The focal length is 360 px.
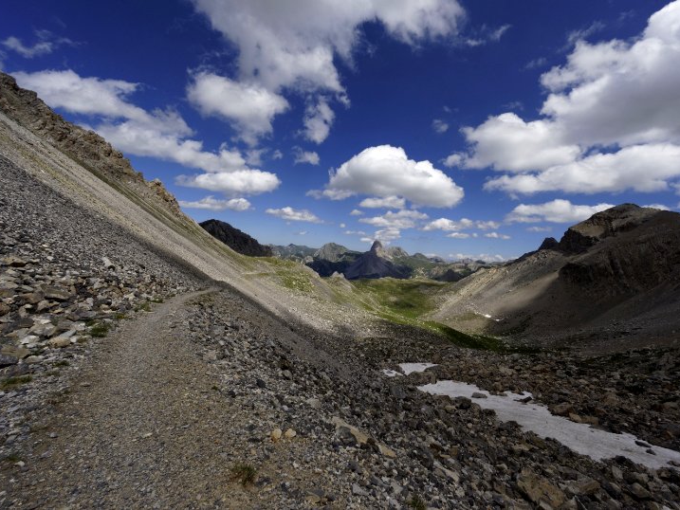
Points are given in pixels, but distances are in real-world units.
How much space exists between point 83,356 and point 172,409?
5966 mm

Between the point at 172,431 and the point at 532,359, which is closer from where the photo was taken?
the point at 172,431

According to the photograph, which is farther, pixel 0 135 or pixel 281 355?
pixel 0 135

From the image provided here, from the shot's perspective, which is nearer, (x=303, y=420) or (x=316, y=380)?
(x=303, y=420)

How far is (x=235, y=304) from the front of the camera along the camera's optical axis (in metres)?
30.6

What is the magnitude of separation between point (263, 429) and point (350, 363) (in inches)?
811

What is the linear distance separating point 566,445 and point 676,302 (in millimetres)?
78985

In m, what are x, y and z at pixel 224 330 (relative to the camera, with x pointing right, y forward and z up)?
(-6.41, 21.66, -4.30)

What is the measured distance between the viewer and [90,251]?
28.3m

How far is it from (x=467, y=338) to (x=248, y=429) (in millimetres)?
65360

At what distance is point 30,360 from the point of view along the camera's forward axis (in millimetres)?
14692

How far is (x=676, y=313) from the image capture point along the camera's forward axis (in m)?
59.0

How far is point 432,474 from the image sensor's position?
1176 cm

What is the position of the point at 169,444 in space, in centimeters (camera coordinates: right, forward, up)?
(-454, 1051, -515)

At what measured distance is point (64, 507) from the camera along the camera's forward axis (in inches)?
315

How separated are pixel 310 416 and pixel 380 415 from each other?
16.0 feet

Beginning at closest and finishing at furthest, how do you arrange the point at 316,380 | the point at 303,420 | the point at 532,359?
the point at 303,420 < the point at 316,380 < the point at 532,359

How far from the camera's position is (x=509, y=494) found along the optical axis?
12.2 metres

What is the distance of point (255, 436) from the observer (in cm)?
1109

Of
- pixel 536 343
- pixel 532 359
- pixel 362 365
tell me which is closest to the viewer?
pixel 362 365

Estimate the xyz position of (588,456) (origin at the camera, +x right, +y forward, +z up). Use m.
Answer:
(12.13, 16.32, -9.80)

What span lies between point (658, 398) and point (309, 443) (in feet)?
91.4

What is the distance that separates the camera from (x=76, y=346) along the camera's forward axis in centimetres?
1652
